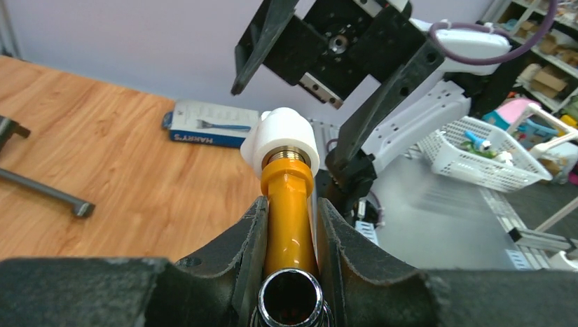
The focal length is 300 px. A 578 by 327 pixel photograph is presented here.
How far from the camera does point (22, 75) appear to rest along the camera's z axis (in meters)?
0.64

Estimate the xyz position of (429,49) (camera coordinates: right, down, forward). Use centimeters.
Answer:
(10.7, -8.7, 22.9)

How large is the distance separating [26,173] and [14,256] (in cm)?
15.2

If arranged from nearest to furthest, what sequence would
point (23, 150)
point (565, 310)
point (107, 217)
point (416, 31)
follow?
point (565, 310) → point (416, 31) → point (107, 217) → point (23, 150)

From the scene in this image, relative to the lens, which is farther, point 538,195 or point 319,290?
point 538,195

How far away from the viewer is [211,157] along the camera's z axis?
625mm

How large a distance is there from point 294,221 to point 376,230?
20.52 inches

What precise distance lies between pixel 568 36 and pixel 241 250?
5084 mm

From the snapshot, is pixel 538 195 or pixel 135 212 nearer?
pixel 135 212

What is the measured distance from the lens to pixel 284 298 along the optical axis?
0.10 metres

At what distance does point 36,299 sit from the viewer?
0.102ft

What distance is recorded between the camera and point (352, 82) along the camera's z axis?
0.27m

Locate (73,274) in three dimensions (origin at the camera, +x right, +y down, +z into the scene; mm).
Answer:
(-23, 12, 33)

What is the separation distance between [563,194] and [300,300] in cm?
384.1

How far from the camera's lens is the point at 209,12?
66.7cm

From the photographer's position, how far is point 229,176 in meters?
0.60

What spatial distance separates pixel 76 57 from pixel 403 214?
851mm

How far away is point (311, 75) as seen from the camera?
0.27 m

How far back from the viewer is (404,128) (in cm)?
51.6

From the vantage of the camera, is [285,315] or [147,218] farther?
[147,218]

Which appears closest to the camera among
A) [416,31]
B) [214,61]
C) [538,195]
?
[416,31]

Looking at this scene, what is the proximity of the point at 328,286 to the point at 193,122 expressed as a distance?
59.7 cm

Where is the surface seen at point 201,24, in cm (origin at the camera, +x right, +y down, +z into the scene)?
(-19.6, -31.0, 68.3)
